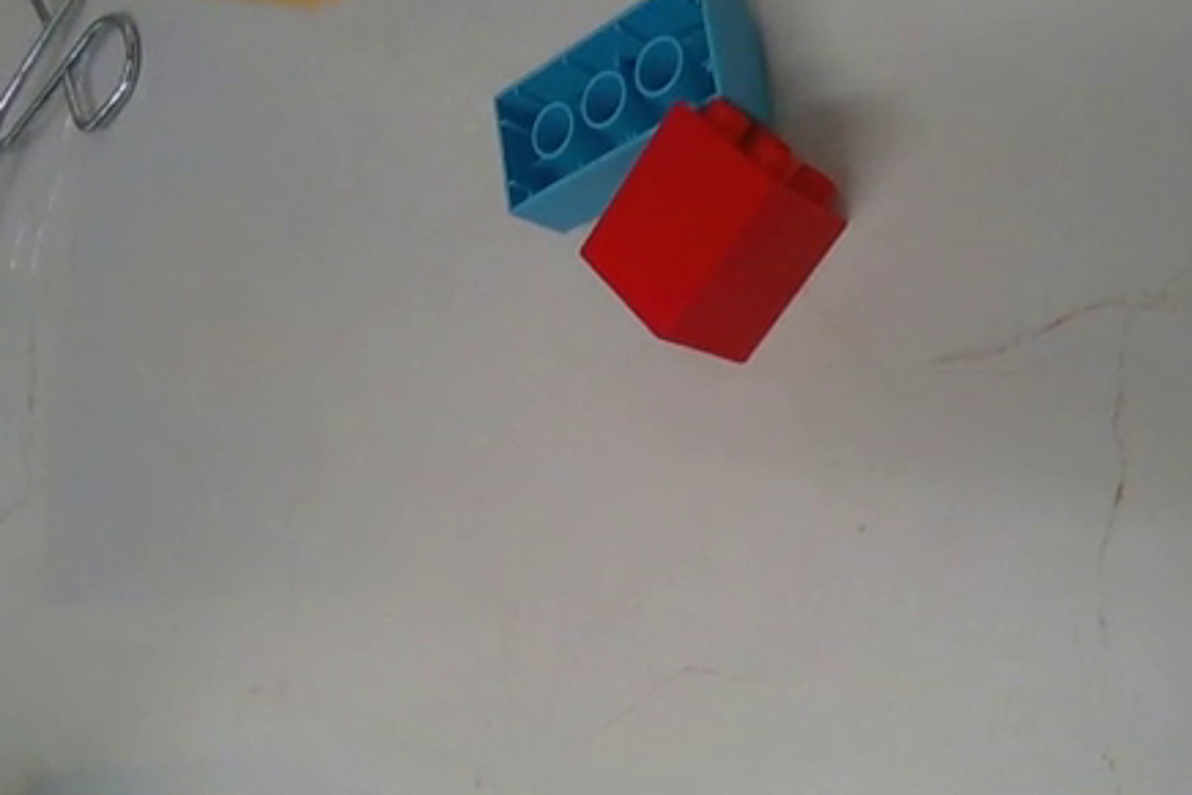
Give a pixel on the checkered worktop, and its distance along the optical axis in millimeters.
I don't see any checkered worktop in this image.

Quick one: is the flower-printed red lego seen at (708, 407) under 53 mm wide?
I can't see the flower-printed red lego here.

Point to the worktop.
(900, 601)

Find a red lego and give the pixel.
(713, 231)

